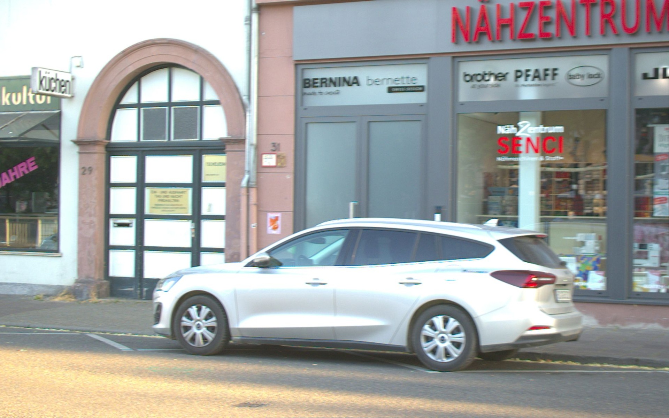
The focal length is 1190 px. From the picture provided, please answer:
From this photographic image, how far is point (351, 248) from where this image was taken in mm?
13500

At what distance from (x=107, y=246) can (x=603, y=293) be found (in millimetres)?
7824

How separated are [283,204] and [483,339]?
255 inches

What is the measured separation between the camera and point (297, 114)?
17186 millimetres

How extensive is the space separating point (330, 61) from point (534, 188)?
343 cm

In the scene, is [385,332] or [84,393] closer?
[84,393]

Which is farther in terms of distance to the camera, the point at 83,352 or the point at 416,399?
the point at 83,352

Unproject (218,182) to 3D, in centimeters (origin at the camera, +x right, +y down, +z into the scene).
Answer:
(-171, -34, 1804)

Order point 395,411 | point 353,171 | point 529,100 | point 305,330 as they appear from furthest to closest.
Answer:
1. point 353,171
2. point 529,100
3. point 305,330
4. point 395,411

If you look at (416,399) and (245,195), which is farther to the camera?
(245,195)

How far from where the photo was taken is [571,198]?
732 inches

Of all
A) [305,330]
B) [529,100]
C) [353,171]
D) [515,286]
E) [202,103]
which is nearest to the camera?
[515,286]

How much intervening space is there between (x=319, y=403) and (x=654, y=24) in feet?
26.0

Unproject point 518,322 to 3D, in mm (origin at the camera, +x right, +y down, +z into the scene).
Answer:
(1739, 1094, 11167)

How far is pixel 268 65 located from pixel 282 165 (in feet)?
4.83

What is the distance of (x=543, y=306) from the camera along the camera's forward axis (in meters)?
11.1

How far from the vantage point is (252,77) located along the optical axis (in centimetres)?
1751

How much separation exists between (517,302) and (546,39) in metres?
5.30

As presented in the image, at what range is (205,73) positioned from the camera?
1780cm

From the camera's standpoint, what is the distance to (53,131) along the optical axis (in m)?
19.9

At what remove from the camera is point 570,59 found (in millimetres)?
15478

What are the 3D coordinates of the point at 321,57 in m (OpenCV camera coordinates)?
(-0.15, -2.07, 16.92)

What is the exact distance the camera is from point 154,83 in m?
18.6
